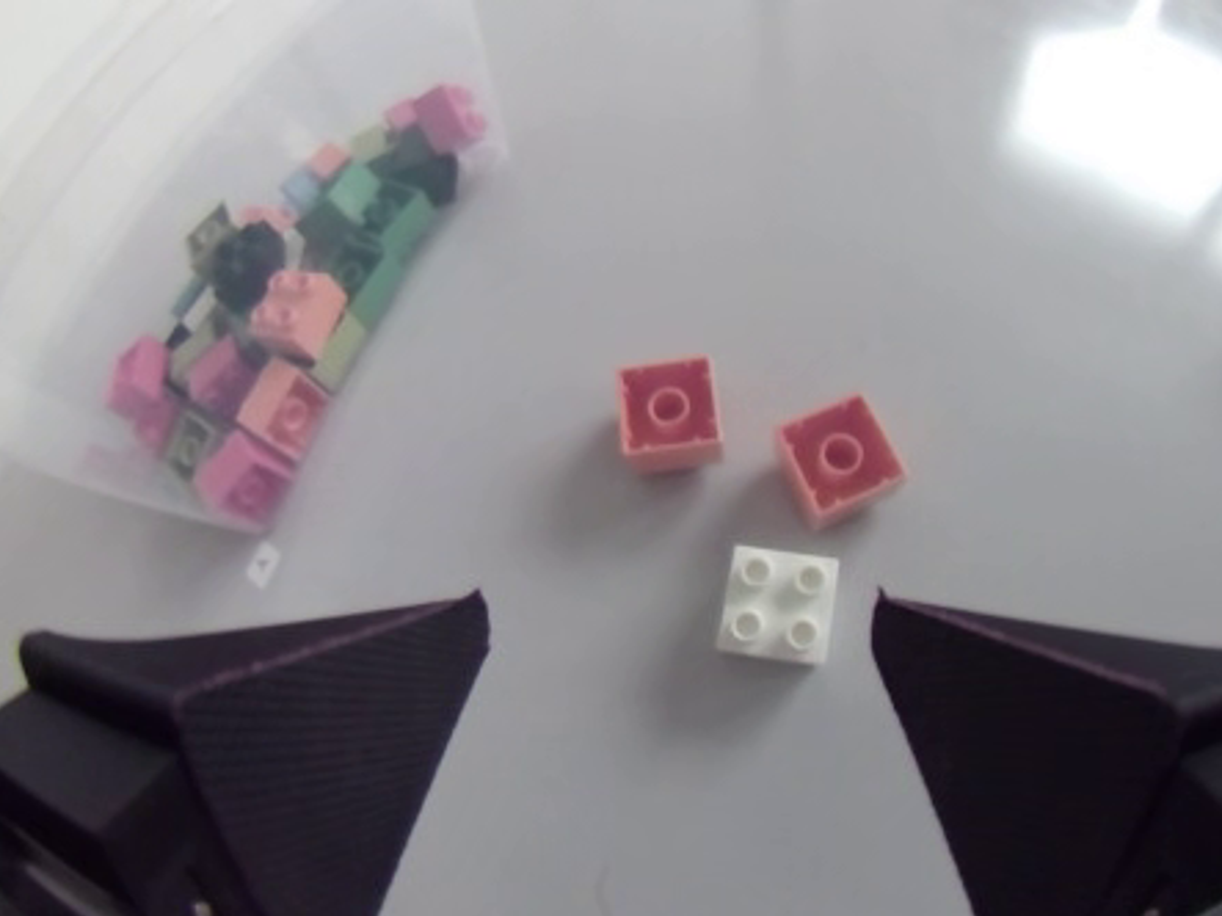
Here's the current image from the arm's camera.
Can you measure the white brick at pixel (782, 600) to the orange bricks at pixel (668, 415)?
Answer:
Approx. 0.071 m
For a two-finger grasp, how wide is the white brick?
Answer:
Approx. 0.031 m
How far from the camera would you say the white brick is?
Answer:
Approx. 0.175 m
